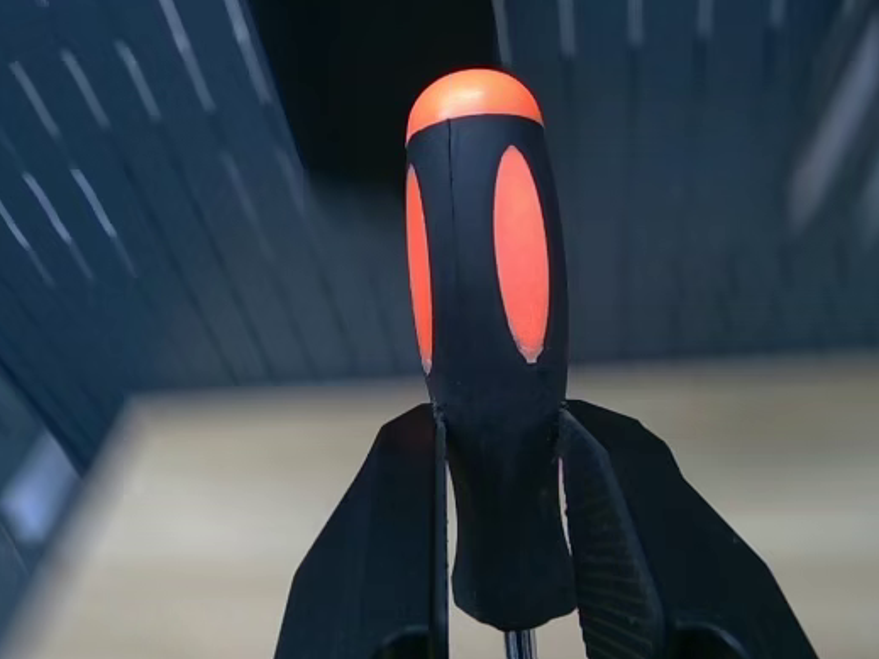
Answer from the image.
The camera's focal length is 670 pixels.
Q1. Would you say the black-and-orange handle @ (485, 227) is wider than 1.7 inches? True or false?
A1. False

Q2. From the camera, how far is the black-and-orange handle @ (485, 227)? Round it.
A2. 9 centimetres

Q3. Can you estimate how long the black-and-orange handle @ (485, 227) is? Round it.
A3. 8 centimetres

